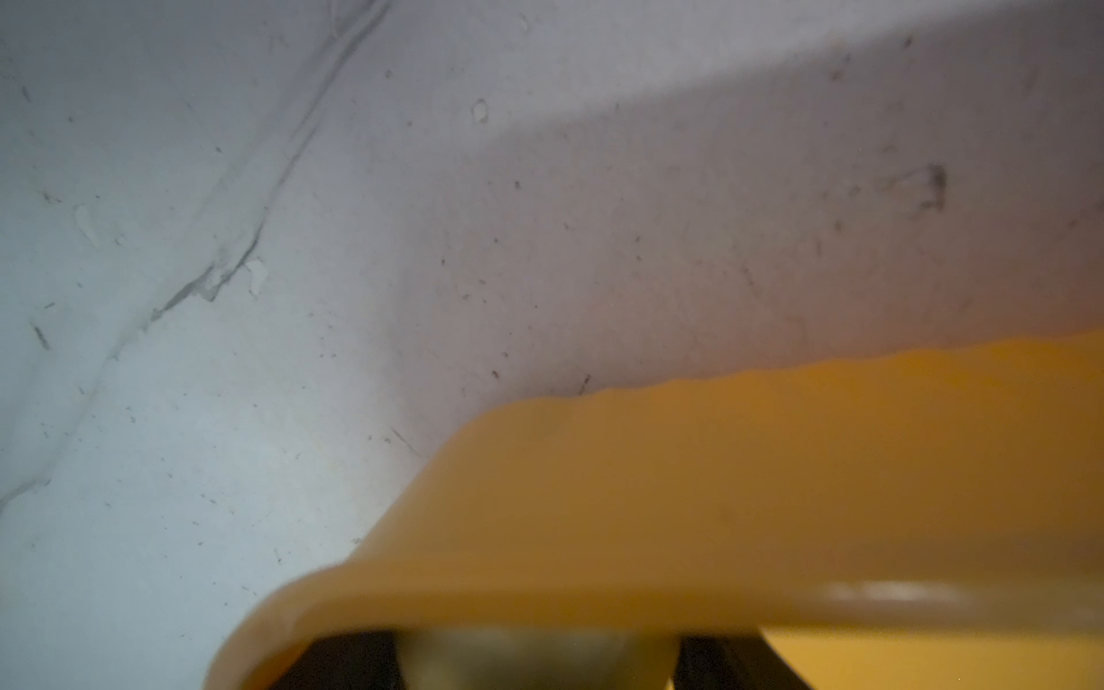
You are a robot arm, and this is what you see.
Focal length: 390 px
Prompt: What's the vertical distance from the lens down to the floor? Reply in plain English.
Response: It's 3.6 inches up.

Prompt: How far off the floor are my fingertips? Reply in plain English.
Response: The tips are 0.9 inches up.

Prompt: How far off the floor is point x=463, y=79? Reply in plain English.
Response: It's 0.0 inches up.

